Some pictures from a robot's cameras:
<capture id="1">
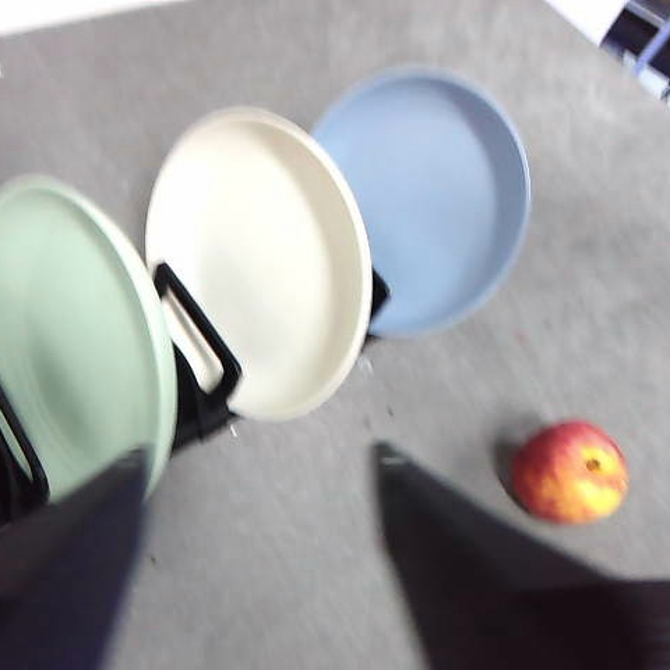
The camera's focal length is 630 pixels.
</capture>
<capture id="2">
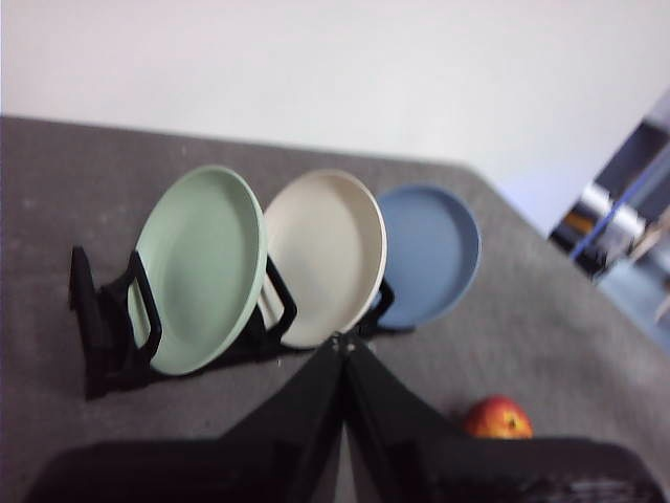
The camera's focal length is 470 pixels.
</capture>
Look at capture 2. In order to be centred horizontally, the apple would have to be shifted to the left.
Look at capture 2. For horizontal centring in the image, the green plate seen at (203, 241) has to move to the right.
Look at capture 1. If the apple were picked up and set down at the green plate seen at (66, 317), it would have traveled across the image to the left.
